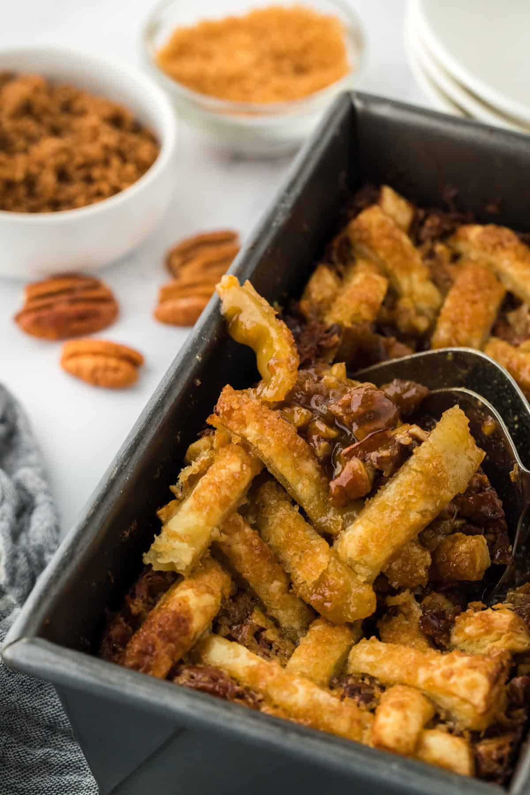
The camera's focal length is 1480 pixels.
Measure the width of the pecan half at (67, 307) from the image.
Approx. 21 millimetres
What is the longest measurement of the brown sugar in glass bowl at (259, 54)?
Approx. 74 millimetres
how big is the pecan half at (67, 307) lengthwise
Approx. 35 millimetres
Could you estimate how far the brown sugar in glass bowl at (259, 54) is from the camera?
Approx. 574 millimetres
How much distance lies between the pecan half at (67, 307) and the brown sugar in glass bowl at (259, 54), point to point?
Approx. 141 millimetres
